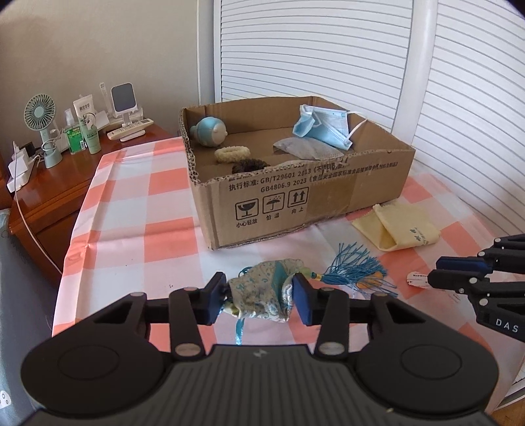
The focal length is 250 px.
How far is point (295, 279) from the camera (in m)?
0.126
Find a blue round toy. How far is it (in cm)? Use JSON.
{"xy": [210, 131], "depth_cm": 33.0}
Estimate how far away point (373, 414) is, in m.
0.035
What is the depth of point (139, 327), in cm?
7.2
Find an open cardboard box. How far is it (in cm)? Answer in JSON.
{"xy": [312, 197], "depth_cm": 22.6}
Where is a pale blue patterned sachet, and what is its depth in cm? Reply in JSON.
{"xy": [262, 297], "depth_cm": 13.2}
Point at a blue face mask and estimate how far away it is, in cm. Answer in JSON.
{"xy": [323, 126], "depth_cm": 35.4}
